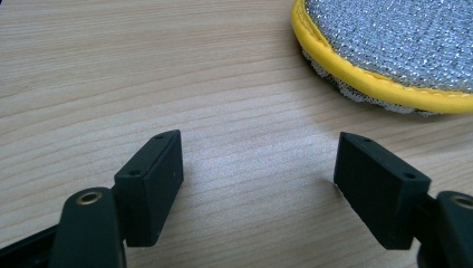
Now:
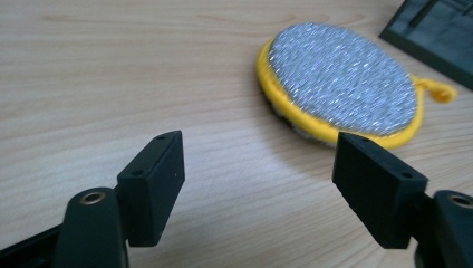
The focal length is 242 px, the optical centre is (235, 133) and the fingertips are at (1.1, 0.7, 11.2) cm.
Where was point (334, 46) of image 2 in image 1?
out of view
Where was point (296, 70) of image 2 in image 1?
[342, 14]
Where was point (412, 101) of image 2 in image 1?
out of view
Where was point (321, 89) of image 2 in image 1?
[379, 35]
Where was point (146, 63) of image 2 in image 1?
[164, 27]
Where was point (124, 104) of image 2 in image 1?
[138, 72]
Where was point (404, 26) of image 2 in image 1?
out of view
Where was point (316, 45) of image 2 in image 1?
out of view
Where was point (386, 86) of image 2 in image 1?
out of view
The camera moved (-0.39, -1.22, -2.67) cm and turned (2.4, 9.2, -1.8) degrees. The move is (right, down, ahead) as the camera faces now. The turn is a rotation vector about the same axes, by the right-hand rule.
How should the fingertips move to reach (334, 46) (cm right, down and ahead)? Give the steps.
Same point in image 1: out of view, so can't triangulate
Estimated depth ≈ 17.7 cm
Right of the camera = (x − centre x) × depth ÷ focal length = (334 − 235) × 17.7 ÷ 242 = 7.2 cm
Down from the camera = (y − centre y) × depth ÷ focal length = (46 − 133) × 17.7 ÷ 242 = -6.4 cm
Offset = (right, down, depth) − fingertips = (7.2, -6.4, 17.7) − (1.1, 0.7, 11.2) = (6.1, -7.1, 6.5) cm
Is that point where the fingertips would close? no
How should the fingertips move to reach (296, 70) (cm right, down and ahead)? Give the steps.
Same point in image 1: (342, 14)
Lens distortion: small
With the camera's turn undone = (342, 14) rotated by (-2.4, -9.2, 1.8) degrees = (300, 35)
Disparity in y = 35 − 70 = -35 px
Pixels from centre = 35 − 133 = -98 px
Depth = (focal length × move down − pixels from centre × move ahead) ÷ disparity = (242 × (-1.22) − (-98) × (-2.67)) ÷ (-35) = (-295.24 − 261.66) ÷ (-35) = -556.9 ÷ (-35) = 15.9 cm
Right of the camera = (x − centre x) × depth ÷ focal length = (296 − 235) × 15.9 ÷ 242 = 4.0 cm
Down from the camera = (y − centre y) × depth ÷ focal length = (70 − 133) × 15.9 ÷ 242 = -4.1 cm
Offset = (right, down, depth) − fingertips = (4.0, -4.1, 15.9) − (1.1, 0.7, 11.2) = (2.9, -4.8, 4.7) cm
Is that point where the fingertips would close? no
